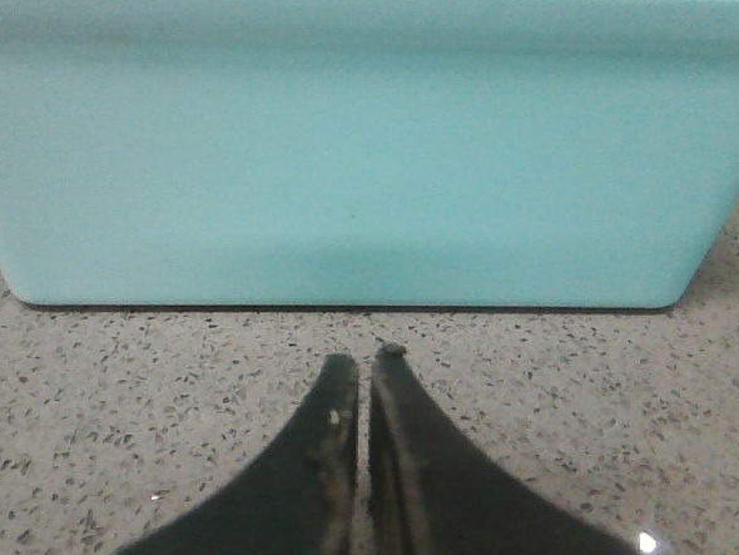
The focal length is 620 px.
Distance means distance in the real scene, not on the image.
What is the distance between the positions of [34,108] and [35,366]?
0.242 ft

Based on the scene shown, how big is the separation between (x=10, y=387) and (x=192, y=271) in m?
0.057

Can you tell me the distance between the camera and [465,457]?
7.6 centimetres

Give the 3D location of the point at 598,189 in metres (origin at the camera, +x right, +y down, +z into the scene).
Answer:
(0.064, -0.025, 0.173)

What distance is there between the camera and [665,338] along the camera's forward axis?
0.663ft

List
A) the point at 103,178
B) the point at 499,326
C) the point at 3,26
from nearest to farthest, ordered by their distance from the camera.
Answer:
the point at 3,26, the point at 103,178, the point at 499,326

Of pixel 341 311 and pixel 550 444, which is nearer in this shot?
pixel 550 444

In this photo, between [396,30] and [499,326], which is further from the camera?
[499,326]

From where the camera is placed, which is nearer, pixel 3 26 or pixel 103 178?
pixel 3 26

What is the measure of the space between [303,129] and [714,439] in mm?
138

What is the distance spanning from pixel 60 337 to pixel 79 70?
0.083 m

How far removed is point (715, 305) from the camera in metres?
0.217

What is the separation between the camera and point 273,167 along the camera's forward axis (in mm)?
163

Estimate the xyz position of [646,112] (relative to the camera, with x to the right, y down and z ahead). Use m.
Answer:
(0.071, -0.042, 0.158)

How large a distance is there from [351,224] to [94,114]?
7.2 centimetres

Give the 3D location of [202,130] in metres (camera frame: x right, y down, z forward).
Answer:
(-0.042, -0.037, 0.155)

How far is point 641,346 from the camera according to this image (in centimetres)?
19.8

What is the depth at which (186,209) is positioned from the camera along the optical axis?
17.1 centimetres

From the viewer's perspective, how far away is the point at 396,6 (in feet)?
0.452

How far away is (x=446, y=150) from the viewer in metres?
0.162

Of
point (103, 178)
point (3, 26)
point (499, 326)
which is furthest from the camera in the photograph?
point (499, 326)

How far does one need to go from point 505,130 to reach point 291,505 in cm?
12.1

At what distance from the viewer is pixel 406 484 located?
0.069m
